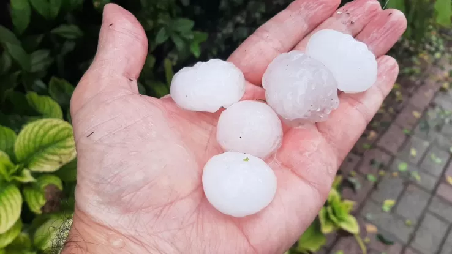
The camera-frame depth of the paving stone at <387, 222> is one hundred fifty-five centimetres.
